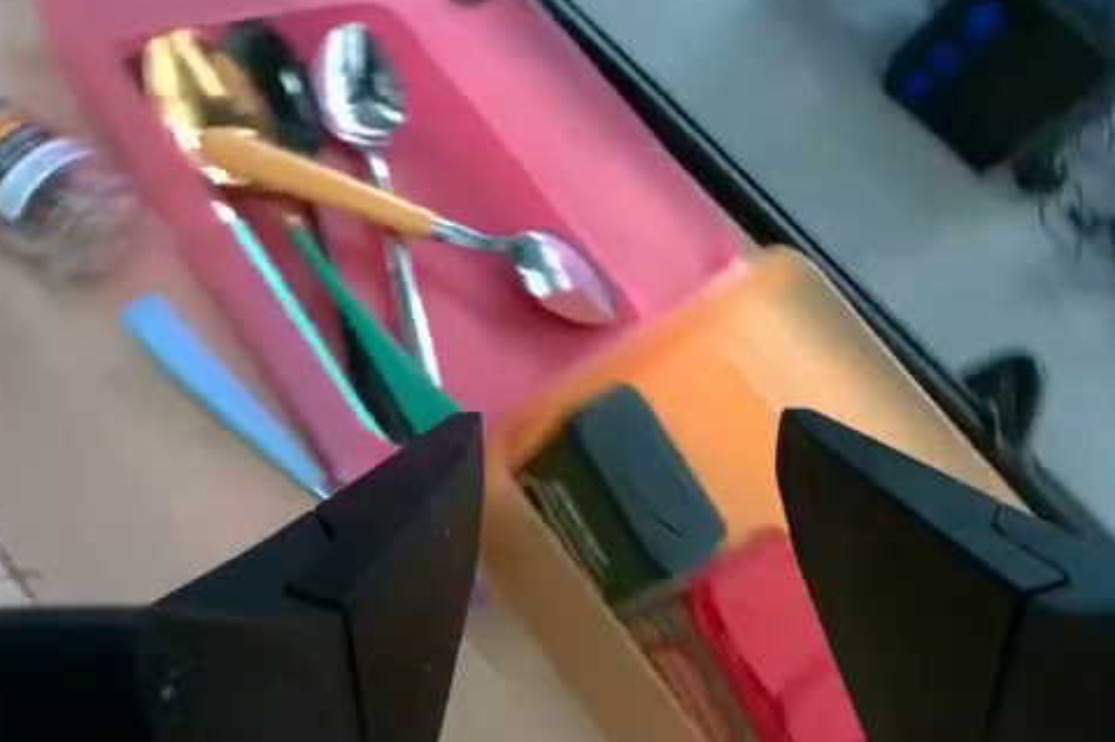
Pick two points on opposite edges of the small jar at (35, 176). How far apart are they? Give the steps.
True size ≈ 4.0 cm
Edge pixels: (0, 242), (58, 136)
Size in the image = √((58 − 0)² + (242 − 136)²) = 121 px
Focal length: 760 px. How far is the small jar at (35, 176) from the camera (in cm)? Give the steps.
Distance = focal length × true size / size in the image = 760 × 4.0 / 121 = 25.1 cm
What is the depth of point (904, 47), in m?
2.53
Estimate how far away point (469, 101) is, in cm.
40.1
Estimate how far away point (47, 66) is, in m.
0.31
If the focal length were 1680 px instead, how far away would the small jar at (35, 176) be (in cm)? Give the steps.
Distance = focal length × true size / size in the image = 1680 × 4.0 / 121 = 55.5 cm
